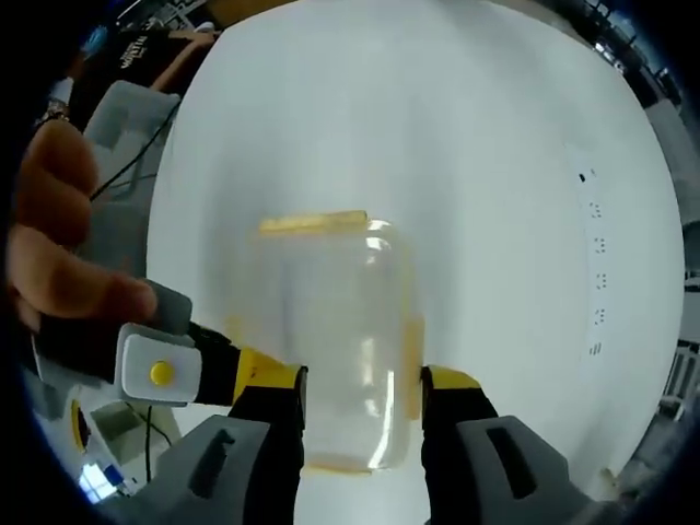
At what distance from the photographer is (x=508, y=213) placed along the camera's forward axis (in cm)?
17.6

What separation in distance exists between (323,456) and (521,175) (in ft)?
1.179

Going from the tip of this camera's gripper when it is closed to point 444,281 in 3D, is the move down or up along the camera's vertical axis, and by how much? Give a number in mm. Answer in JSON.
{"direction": "up", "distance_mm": 42}

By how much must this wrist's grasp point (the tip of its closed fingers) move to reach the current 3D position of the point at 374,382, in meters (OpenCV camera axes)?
(0.002, 0.045, 0.055)

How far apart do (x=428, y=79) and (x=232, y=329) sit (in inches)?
13.31

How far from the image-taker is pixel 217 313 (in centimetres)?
20.1

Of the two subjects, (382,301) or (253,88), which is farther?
(253,88)

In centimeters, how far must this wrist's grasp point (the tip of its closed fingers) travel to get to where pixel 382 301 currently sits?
6.1

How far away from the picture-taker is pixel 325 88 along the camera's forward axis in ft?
0.662

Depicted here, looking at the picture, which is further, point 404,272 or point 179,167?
point 179,167

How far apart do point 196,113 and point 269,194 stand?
0.228 m

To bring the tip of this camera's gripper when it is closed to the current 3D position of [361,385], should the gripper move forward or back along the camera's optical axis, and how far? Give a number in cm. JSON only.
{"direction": "forward", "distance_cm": 5.5}

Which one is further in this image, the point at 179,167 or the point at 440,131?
the point at 179,167

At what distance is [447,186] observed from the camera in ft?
0.603

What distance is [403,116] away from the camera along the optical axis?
190mm

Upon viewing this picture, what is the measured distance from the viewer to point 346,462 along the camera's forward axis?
18.7 centimetres

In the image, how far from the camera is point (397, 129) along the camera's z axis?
0.190 metres

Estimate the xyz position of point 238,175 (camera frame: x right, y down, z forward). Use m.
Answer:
(-0.128, -0.097, 0.210)

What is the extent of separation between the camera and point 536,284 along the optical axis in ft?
0.562

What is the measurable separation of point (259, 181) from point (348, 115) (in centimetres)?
11.1

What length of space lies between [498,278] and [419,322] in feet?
0.263

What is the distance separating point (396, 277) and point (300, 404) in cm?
12.5

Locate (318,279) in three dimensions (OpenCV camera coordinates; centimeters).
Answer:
(-3.3, 1.1, 18.7)

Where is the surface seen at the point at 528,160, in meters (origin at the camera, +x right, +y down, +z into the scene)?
(0.175, -0.110, 0.174)

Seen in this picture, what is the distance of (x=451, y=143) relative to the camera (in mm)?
184
